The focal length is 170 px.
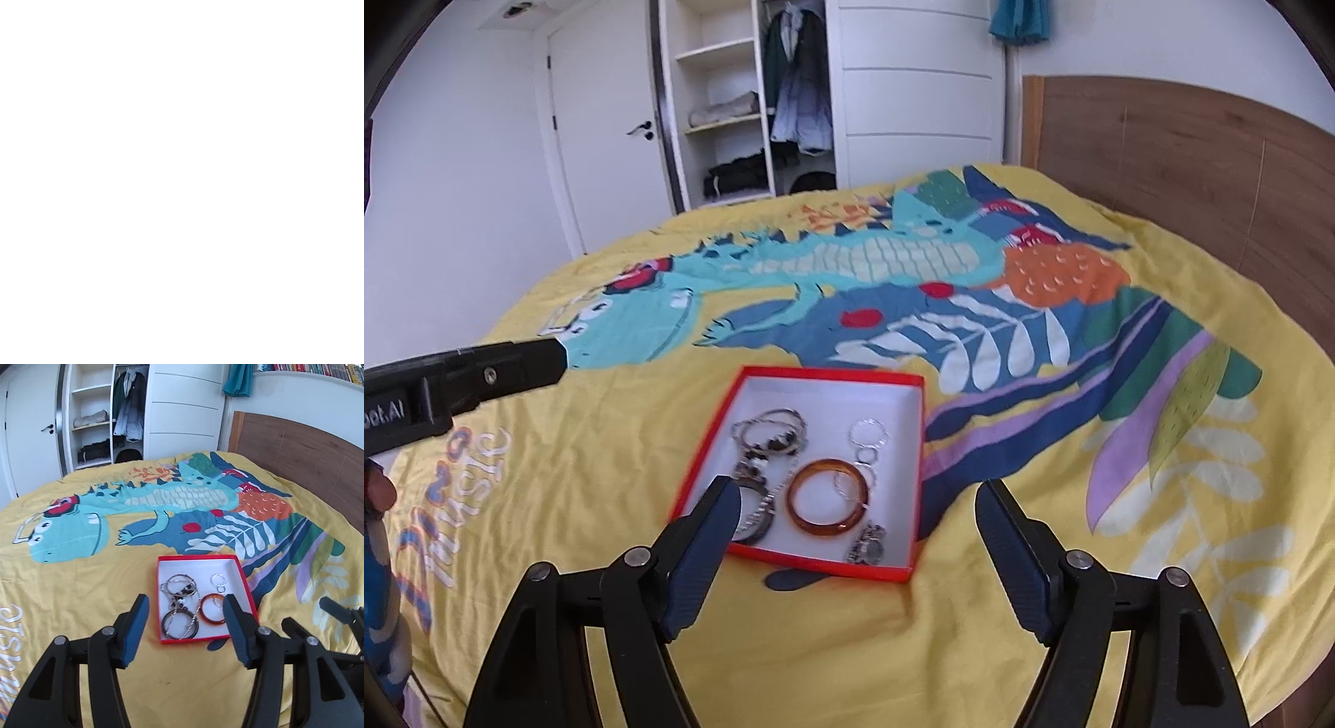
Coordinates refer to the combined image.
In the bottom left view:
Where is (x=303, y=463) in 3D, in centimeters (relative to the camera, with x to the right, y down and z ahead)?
(70.6, -49.4, 73.9)

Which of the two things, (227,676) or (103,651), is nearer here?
(103,651)

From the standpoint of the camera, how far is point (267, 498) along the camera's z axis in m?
0.64

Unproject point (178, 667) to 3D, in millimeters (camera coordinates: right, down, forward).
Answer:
(-8, 224, 260)

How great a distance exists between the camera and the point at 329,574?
36.4 centimetres

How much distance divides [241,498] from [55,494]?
0.96 m

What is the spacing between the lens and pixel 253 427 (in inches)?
39.59

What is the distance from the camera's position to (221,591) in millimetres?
399

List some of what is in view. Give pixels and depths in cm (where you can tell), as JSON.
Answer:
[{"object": "bedspread", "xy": [62, 588], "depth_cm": 35.5}, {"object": "wooden headboard", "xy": [329, 470]}, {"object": "amber bangle", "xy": [212, 612]}]

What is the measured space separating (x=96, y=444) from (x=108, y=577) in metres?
1.45

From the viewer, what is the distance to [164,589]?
1.273 ft

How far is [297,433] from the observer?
692 millimetres

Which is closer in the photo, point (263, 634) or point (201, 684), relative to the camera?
point (263, 634)

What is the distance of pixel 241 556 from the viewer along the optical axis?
1.562 feet

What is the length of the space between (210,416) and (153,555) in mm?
1536

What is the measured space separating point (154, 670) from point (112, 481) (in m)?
0.87

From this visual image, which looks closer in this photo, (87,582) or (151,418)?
(87,582)

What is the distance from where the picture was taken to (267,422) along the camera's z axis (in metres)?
0.86
